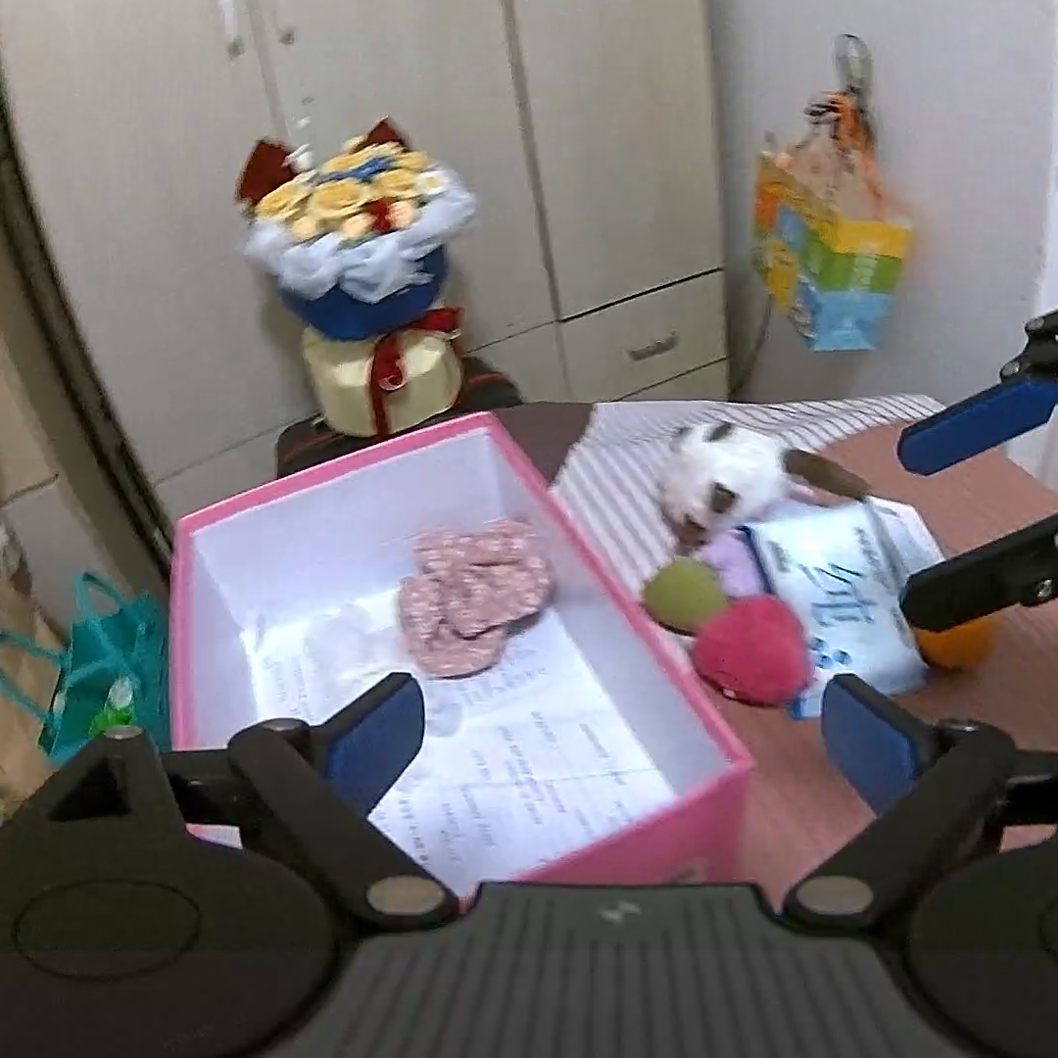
If the camera swivels sideways, in which direction, left or right, does the red pompom at (751, 653) get centred before it is lost?
1) left 2) right
2) right
In a frame centered on the orange ball at (952, 649) with image x pointing right, is the x coordinate of the red pompom at (751, 653) negative or positive?
1) negative 2) positive
1) negative
Which side of the orange ball at (952, 649), left or right in the image, would need padding to protect it from a sideways knock against the green ball at (681, 596)?
1) right 2) left
2) left
